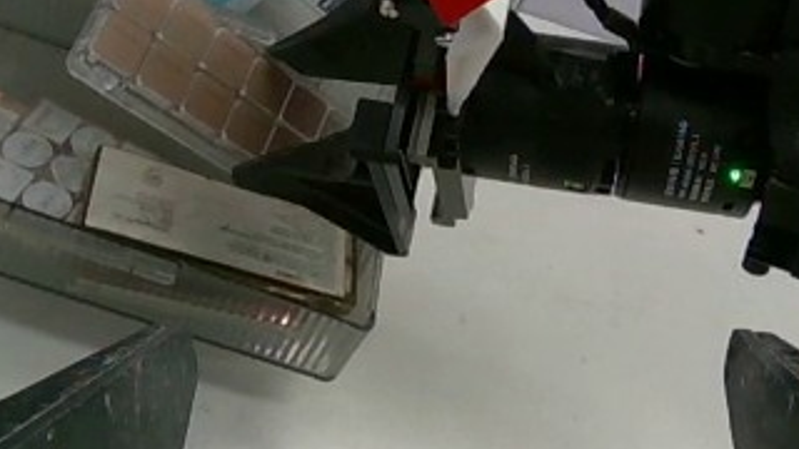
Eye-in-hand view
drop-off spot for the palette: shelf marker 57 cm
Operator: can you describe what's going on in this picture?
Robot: a black robot arm with a gripper is reaching over a see-through bin of makeup-like items and boxes on a white surface, with another gripper's dark fingers at the bottom corners.
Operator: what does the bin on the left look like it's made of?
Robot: it looks like clear or smoky plastic.
Operator: Is the palette at [198, 68] positioned less than 53 centimetres from the arm's fingertips?
Robot: yes
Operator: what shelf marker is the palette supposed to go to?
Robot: it should go to the 57 cm marker.
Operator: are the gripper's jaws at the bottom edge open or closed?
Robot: wide open
